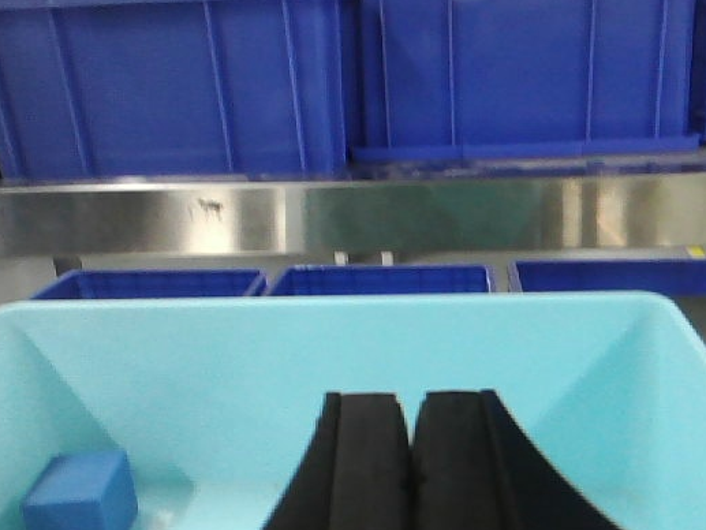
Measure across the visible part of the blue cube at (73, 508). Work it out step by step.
True span ≈ 4.9 cm
Opposite edges: (24, 515), (136, 501)
Span in the image = √((136 - 24)² + (515 - 501)²) = 113 px
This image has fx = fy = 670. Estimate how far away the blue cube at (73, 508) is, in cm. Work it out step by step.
Depth = focal length · true span / span in the image = 670 · 4.9 / 113 = 29.1 cm
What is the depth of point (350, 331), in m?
0.32
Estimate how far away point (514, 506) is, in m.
0.08
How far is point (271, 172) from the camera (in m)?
0.61
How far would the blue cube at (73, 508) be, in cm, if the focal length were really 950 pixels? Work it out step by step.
Depth = focal length · true span / span in the image = 950 · 4.9 / 113 = 41.2 cm
